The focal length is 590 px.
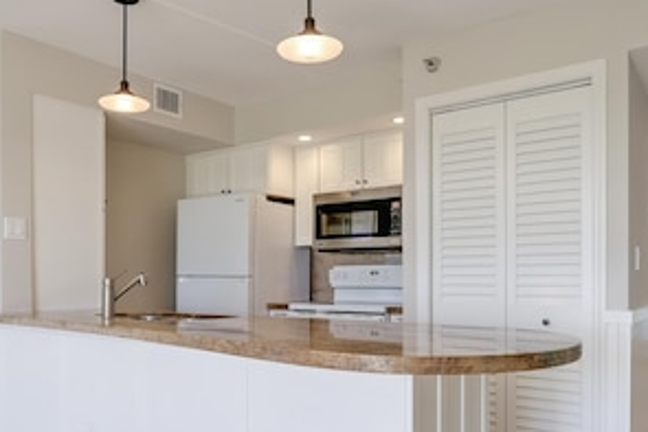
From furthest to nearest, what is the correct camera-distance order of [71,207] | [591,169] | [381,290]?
[381,290]
[71,207]
[591,169]

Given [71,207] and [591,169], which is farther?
[71,207]

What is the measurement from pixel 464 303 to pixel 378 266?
3.94 feet

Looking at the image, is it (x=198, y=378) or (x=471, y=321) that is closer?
(x=198, y=378)

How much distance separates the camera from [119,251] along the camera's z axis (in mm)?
4643

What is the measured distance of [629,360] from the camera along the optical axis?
283 cm

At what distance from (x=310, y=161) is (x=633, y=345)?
2.71 meters

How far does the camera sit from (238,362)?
1938mm

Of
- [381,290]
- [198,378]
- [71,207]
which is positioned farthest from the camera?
[381,290]

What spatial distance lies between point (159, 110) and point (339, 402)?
122 inches

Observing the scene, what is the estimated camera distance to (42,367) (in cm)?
275

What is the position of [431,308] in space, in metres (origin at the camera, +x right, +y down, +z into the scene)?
(0.60, 0.54, 3.39)

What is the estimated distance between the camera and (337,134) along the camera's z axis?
4.57m

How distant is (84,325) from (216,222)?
222 cm

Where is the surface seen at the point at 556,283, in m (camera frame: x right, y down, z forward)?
(1.16, 0.36, 3.04)

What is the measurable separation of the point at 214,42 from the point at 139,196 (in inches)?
67.8

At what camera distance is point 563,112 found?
3.10 metres

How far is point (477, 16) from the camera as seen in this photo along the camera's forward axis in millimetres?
3271

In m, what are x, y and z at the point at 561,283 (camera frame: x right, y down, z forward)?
(1.18, 0.36, 3.03)

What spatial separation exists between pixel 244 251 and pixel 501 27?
7.31 feet

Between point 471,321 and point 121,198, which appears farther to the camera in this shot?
point 121,198

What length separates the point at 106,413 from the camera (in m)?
2.40

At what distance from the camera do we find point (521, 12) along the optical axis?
3.23 metres
